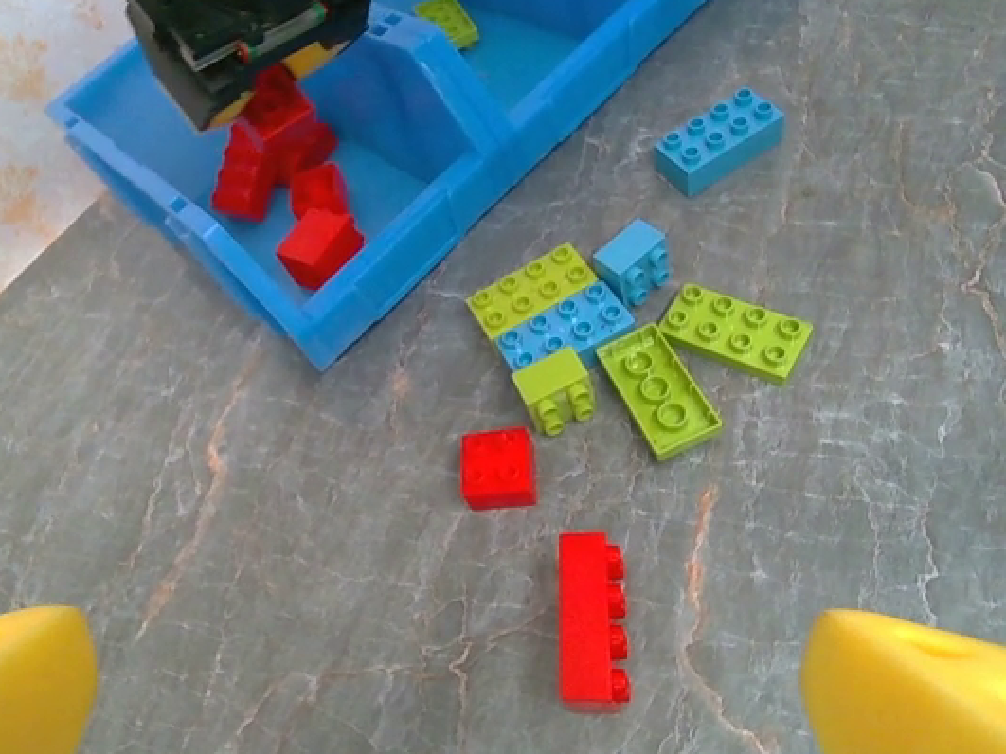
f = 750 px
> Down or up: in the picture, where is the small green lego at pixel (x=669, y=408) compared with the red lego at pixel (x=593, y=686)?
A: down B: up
B
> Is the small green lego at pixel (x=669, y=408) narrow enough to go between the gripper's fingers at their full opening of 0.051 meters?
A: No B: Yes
B
